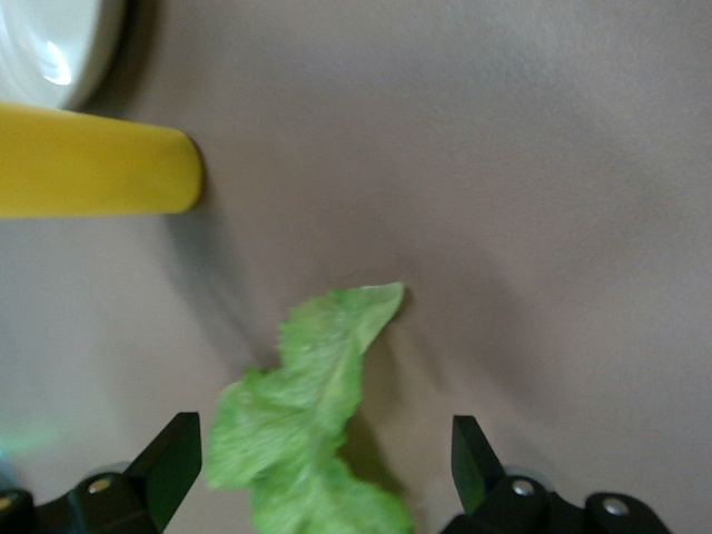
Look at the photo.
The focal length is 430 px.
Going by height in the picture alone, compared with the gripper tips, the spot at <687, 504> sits lower.
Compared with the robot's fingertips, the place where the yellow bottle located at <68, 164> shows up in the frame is higher.
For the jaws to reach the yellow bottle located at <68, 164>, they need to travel 11.1 cm left, 10.1 cm up and 2.8 cm forward.
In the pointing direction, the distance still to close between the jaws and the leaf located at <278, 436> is 4.8 cm.
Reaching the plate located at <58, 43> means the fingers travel 18.9 cm left, 19.5 cm up and 14.7 cm forward.
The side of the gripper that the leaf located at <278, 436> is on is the left.
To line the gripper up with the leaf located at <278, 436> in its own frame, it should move 2.9 cm left and 3.0 cm down.
